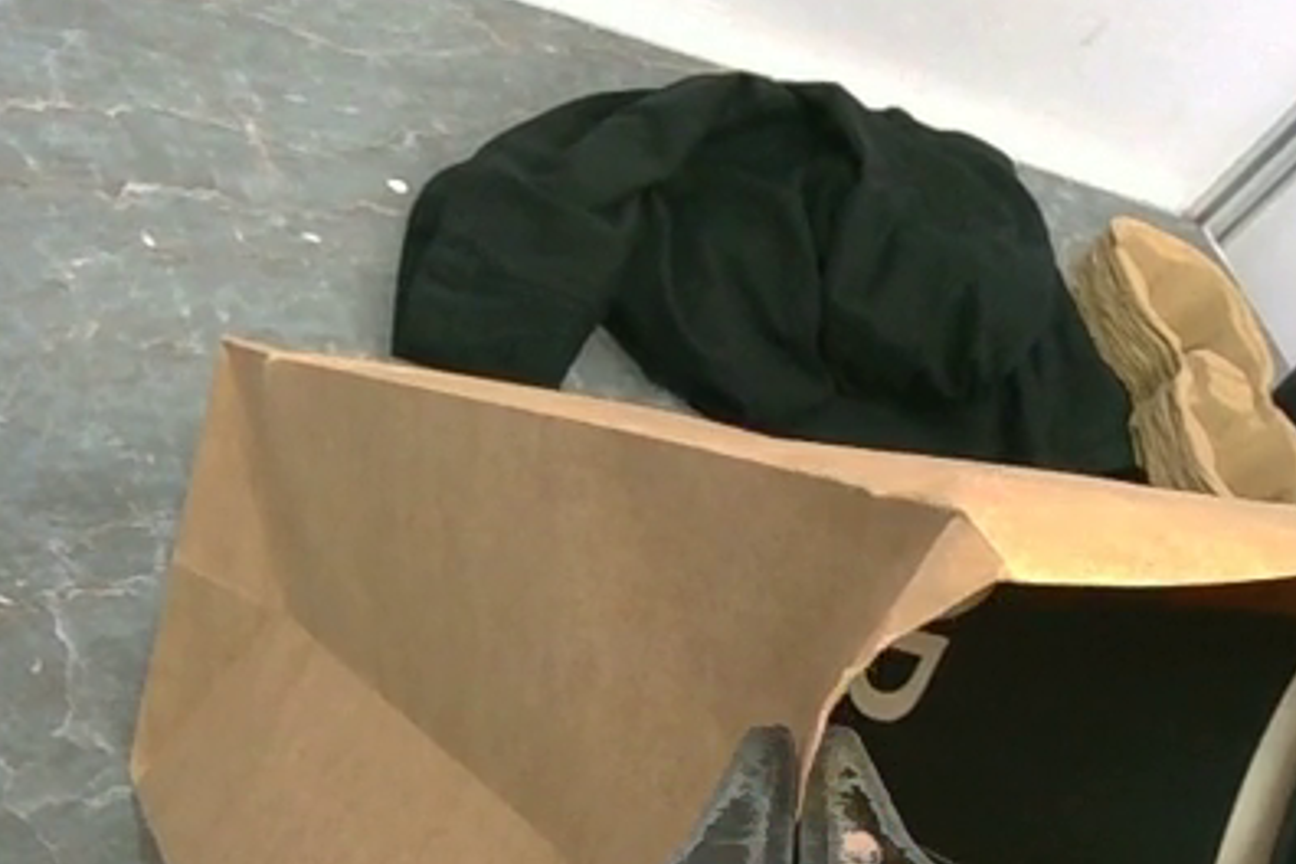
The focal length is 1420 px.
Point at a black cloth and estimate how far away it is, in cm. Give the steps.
Location: (800, 243)
Edges: (409, 213), (1069, 292)
Size in pixels = sqrt((1069 - 409)^2 + (292 - 213)^2) = 665 px
True size ≈ 28.9 cm
Distance from the camera = focal length * true size / size in pixels = 1420 * 28.9 / 665 = 61.7 cm
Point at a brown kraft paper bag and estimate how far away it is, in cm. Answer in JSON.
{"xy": [522, 587], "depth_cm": 19.4}
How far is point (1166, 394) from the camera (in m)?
0.677
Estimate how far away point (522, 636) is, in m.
0.194
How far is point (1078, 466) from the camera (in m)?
0.655
